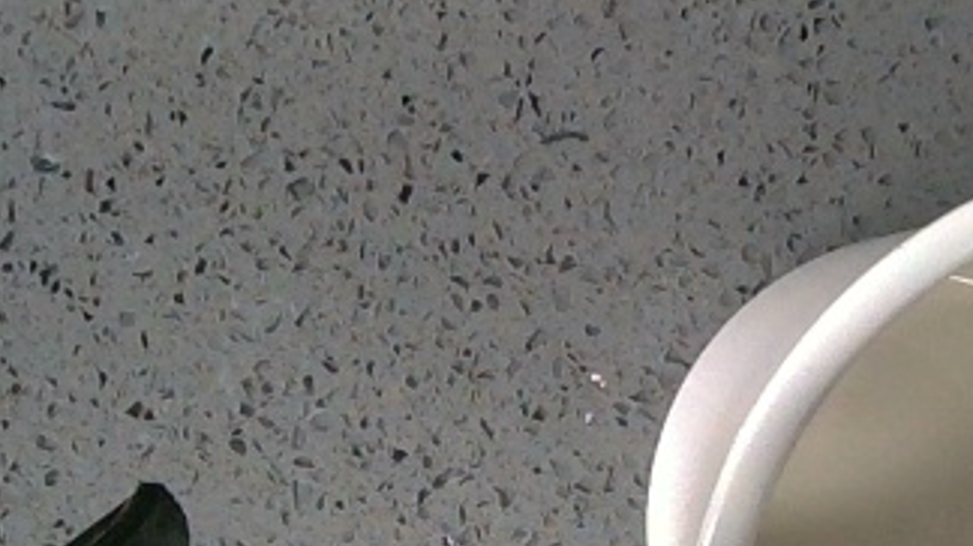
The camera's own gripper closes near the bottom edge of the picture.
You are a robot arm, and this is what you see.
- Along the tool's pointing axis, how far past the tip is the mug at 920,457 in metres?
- 0.065 m
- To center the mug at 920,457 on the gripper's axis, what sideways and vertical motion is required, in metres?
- right by 0.046 m, down by 0.043 m
